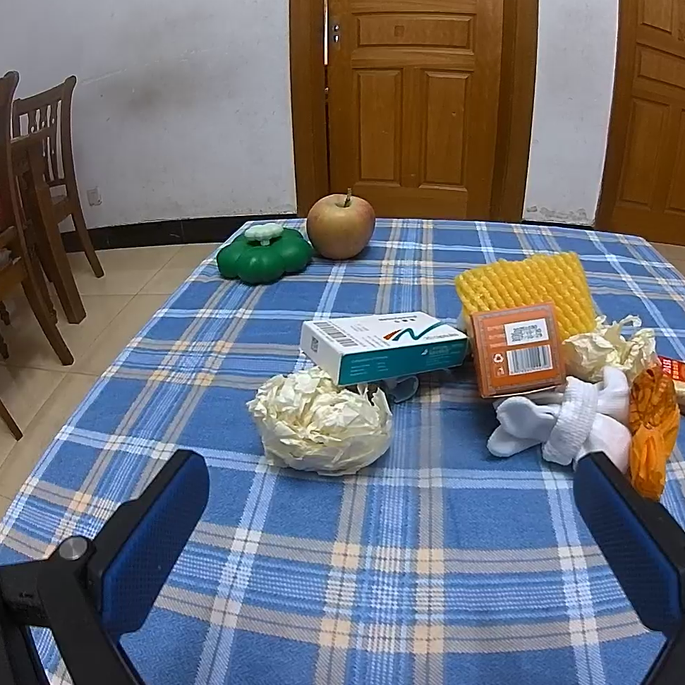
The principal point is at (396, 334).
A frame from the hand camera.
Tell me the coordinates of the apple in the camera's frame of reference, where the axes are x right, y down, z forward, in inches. (-2.1, -3.9, 16.1)
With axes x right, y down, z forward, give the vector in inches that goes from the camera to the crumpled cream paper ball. (-1.3, 1.7, 7.7)
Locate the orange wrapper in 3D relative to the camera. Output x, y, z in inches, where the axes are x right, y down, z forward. (5.3, 1.9, 7.6)
